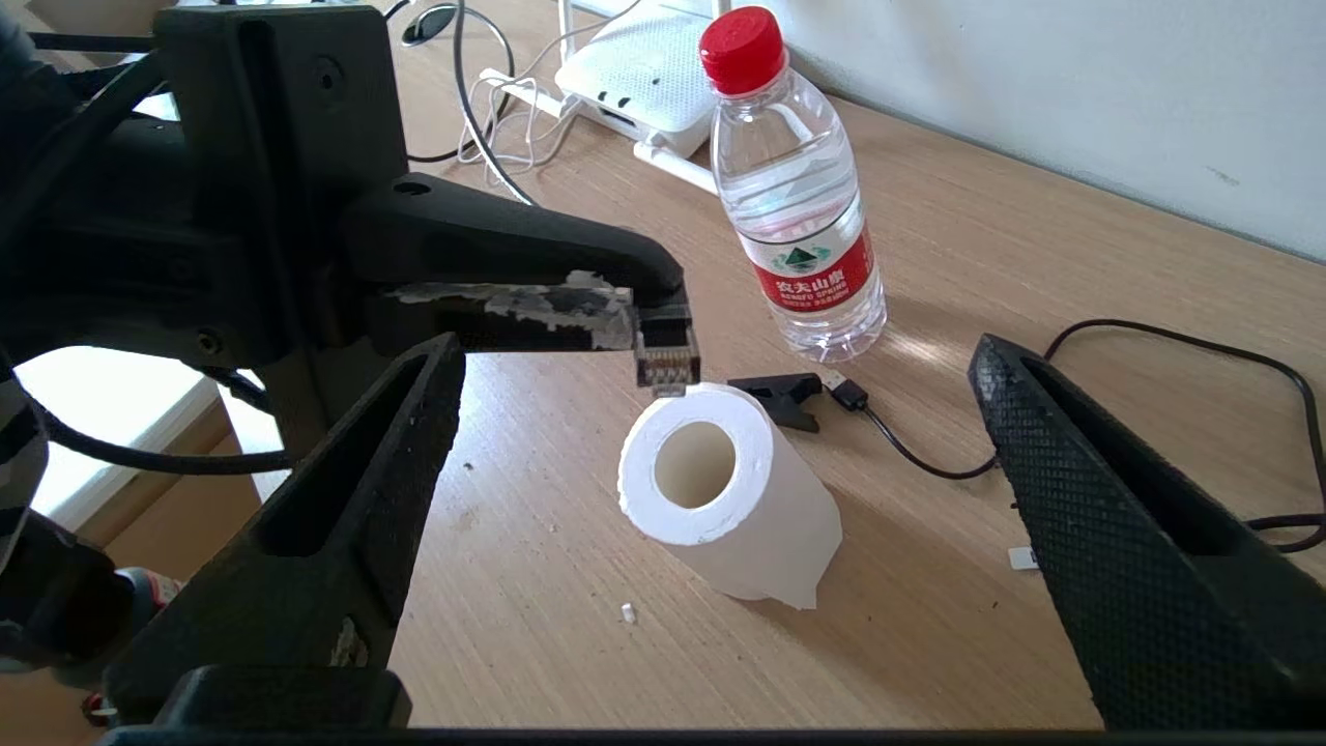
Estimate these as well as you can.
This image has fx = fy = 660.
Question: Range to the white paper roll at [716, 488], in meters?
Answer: Somewhere near 0.300 m.

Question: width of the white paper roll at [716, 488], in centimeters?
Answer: I'd put it at 7.2 cm.

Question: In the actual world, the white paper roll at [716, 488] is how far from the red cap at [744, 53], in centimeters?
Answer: Somewhere around 18.9 cm.

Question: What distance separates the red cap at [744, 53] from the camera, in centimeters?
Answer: It's 27.6 cm away.

